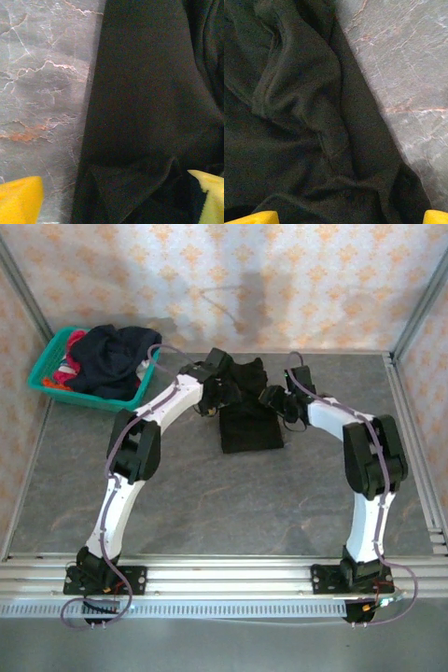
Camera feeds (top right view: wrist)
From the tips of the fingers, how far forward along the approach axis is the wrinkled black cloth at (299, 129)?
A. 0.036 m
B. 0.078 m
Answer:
B.
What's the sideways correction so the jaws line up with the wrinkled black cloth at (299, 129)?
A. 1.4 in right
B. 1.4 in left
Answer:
B.
